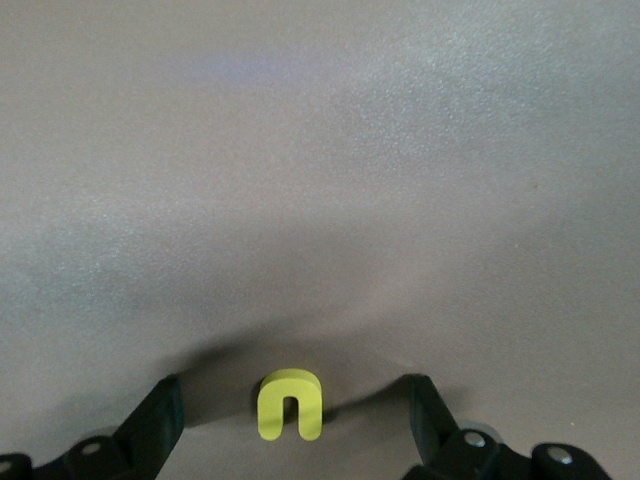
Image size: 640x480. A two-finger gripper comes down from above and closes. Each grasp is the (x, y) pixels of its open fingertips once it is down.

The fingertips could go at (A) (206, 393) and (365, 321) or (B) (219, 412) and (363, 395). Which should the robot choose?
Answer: B

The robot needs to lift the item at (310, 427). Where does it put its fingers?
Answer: [[232, 402], [350, 399]]

